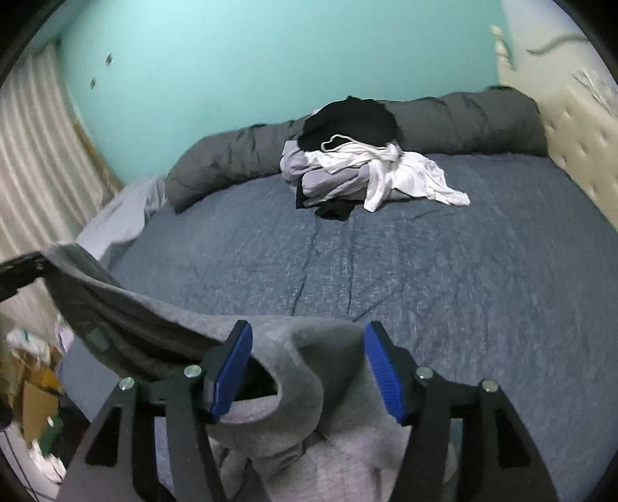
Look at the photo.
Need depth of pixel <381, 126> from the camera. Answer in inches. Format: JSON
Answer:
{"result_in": 23.8}
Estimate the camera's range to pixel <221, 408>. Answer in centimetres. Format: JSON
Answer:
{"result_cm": 6.6}
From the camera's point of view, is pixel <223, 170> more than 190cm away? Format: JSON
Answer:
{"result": false}
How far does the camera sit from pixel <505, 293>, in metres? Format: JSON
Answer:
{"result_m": 0.337}
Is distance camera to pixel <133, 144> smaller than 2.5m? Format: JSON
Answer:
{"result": true}
